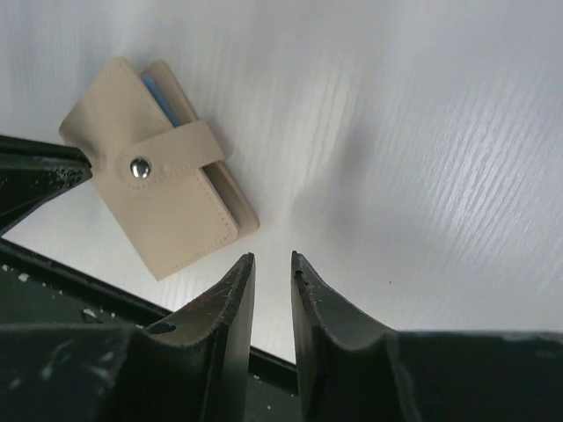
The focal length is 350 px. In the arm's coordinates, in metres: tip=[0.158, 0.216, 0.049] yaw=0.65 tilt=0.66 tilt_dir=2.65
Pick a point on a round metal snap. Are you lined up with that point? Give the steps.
Round metal snap: pixel (139, 164)
Spot straight below the gripper: (296, 232)
Error right in the image: about -0.068 m
Error up in the image: about 0.038 m
Image right, in the arm's axes = (cos(yaw), sin(yaw)) = (cos(0.65), sin(0.65)) = (0.796, 0.605)
Image up, in the arm's axes = (-sin(yaw), cos(yaw)) = (-0.605, 0.796)
Move = error right * image right + error up * image up = -0.068 * (0.796, 0.605) + 0.038 * (-0.605, 0.796) = (-0.077, -0.011) m
Target = tip + move = (0.158, 0.216) + (-0.077, -0.011) = (0.081, 0.205) m
Length of the move = sqrt((-0.077)^2 + (-0.011)^2) = 0.078 m
Lined up (within 0.02 m)? 0.078 >= 0.02, so no
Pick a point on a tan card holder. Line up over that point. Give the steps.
Tan card holder: pixel (163, 180)
Spot straight below the gripper: (296, 232)
Error right in the image: about -0.059 m
Error up in the image: about 0.030 m
Image right, in the arm's axes = (cos(yaw), sin(yaw)) = (cos(0.65), sin(0.65)) = (0.796, 0.605)
Image up, in the arm's axes = (-sin(yaw), cos(yaw)) = (-0.605, 0.796)
Move = error right * image right + error up * image up = -0.059 * (0.796, 0.605) + 0.030 * (-0.605, 0.796) = (-0.065, -0.012) m
Target = tip + move = (0.158, 0.216) + (-0.065, -0.012) = (0.093, 0.204) m
Length of the move = sqrt((-0.065)^2 + (-0.012)^2) = 0.066 m
Lined up to begin with (within 0.02 m)? 0.066 >= 0.02, so no
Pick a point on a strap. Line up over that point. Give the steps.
Strap: pixel (188, 147)
Spot straight below the gripper: (296, 232)
Error right in the image: about -0.050 m
Error up in the image: about 0.045 m
Image right, in the arm's axes = (cos(yaw), sin(yaw)) = (cos(0.65), sin(0.65)) = (0.796, 0.605)
Image up, in the arm's axes = (-sin(yaw), cos(yaw)) = (-0.605, 0.796)
Move = error right * image right + error up * image up = -0.050 * (0.796, 0.605) + 0.045 * (-0.605, 0.796) = (-0.067, 0.006) m
Target = tip + move = (0.158, 0.216) + (-0.067, 0.006) = (0.091, 0.222) m
Length of the move = sqrt((-0.067)^2 + 0.006^2) = 0.067 m
Lined up to begin with (within 0.02 m)? 0.067 >= 0.02, so no
